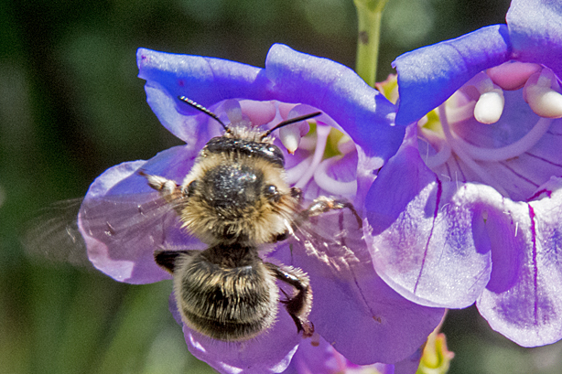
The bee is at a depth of 0.064 m.
